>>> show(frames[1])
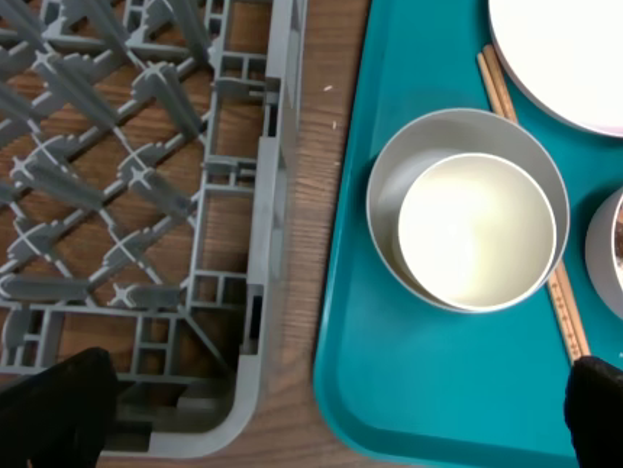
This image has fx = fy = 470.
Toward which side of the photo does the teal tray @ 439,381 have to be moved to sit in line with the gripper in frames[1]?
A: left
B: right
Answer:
A: left
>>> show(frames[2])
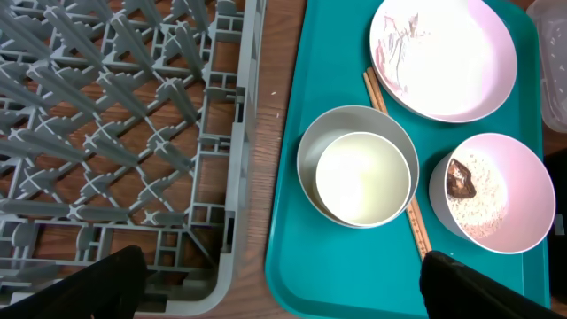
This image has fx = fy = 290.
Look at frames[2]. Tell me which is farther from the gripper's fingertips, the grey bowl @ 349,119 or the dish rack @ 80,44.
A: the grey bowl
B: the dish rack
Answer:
B: the dish rack
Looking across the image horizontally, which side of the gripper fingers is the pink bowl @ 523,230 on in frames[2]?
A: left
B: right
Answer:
B: right
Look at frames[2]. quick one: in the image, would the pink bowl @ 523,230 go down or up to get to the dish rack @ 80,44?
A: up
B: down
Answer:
A: up
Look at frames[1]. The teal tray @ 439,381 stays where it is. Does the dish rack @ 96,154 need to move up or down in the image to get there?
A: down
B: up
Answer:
A: down
